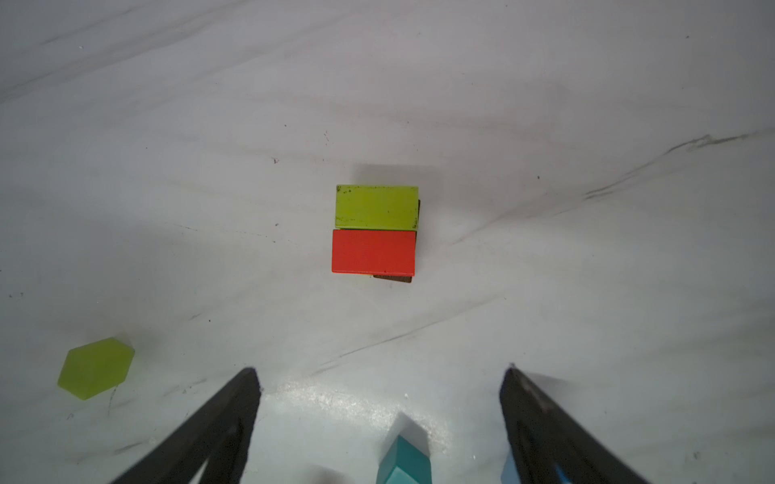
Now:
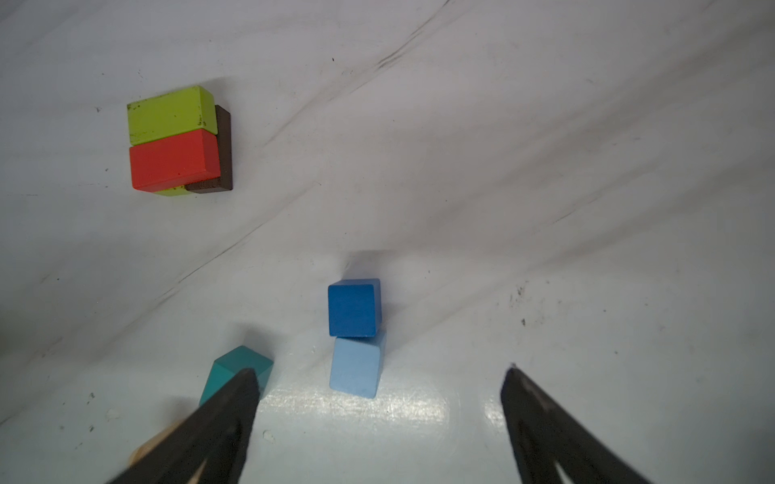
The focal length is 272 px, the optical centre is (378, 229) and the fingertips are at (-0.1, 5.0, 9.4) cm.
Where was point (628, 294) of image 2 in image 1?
out of view
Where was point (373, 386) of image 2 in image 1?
out of view
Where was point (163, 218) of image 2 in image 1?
[333, 289]
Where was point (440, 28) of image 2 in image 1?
[658, 176]
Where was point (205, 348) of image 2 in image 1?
[357, 427]
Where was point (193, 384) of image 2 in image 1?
[340, 459]
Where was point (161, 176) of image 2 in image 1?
[363, 267]
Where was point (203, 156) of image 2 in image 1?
[411, 259]
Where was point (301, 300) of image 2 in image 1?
[467, 406]
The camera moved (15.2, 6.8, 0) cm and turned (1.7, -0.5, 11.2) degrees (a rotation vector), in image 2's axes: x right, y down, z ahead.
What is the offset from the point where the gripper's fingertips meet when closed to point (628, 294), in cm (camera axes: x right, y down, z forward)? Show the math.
Match in image 1: out of view, so can't triangulate
Depth by eye ≈ 17.2 cm
Right of the camera ≈ 15.9 cm
Down from the camera ≈ 3.9 cm
From the fingertips = (right, down, depth) − fingertips = (15.9, 3.9, 17.2) − (-0.1, 5.0, 9.4) = (16.0, -1.1, 7.8) cm
Would the fingertips close on that exact spot? no
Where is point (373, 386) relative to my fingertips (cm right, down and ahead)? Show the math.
Match in image 1: out of view, so can't triangulate
Depth by eye ≈ 16.3 cm
Right of the camera ≈ -0.3 cm
Down from the camera ≈ 8.9 cm
From the fingertips = (right, down, depth) − fingertips = (-0.3, 8.9, 16.3) − (-0.1, 5.0, 9.4) = (-0.2, 3.9, 6.9) cm
Would the fingertips close on that exact spot? no
